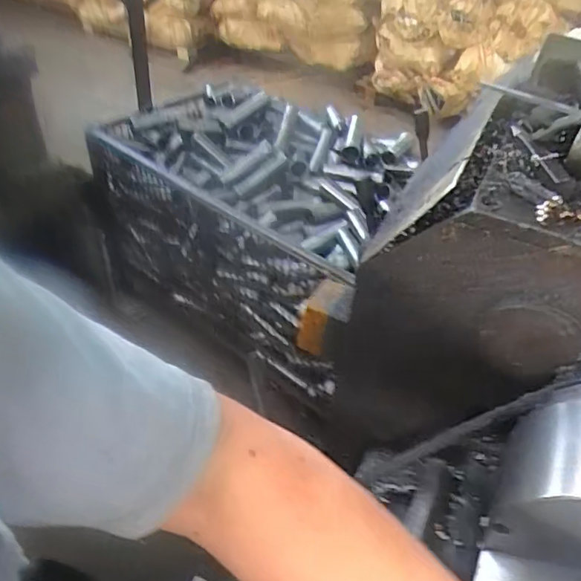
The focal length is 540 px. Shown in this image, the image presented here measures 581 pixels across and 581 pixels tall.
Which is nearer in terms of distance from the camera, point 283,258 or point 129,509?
point 129,509

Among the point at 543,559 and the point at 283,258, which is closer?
the point at 543,559

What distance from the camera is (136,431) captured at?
0.874 feet

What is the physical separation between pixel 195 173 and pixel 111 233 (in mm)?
330

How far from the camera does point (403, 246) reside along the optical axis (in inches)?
21.41

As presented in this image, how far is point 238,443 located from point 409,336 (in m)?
0.363

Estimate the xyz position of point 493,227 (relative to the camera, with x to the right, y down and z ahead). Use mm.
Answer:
(182, -56, 486)

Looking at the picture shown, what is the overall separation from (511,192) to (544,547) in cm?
30.0

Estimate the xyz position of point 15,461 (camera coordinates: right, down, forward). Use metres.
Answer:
(-0.123, 0.077, 0.244)

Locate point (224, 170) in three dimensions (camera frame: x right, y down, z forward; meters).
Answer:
(-0.198, -0.361, 1.634)

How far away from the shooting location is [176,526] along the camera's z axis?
316 mm

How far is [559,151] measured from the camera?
52.5 centimetres

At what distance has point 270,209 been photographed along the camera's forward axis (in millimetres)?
1509

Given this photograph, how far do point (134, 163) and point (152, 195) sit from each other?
0.099 m

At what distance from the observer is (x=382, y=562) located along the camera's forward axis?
294mm

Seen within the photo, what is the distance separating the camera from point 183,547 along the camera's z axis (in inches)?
26.00

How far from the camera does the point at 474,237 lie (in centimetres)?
49.9

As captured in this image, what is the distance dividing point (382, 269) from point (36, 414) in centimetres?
39.3

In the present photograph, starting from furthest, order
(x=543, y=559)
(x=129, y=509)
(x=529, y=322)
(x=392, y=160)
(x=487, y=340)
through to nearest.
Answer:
(x=392, y=160)
(x=487, y=340)
(x=529, y=322)
(x=543, y=559)
(x=129, y=509)

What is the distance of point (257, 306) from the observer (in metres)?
1.489

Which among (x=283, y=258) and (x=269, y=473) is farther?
(x=283, y=258)

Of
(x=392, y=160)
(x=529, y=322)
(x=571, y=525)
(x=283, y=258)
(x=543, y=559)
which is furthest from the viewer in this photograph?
(x=392, y=160)

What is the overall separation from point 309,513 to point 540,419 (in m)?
0.263
